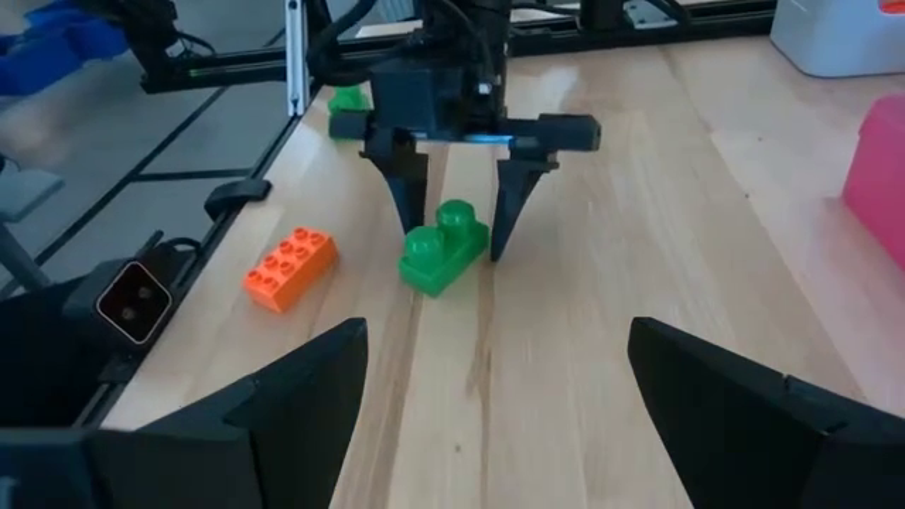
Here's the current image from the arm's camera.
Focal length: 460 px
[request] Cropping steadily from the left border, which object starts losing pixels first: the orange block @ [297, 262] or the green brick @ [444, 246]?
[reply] the orange block
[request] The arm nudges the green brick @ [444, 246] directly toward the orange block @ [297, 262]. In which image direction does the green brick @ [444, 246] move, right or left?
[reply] left
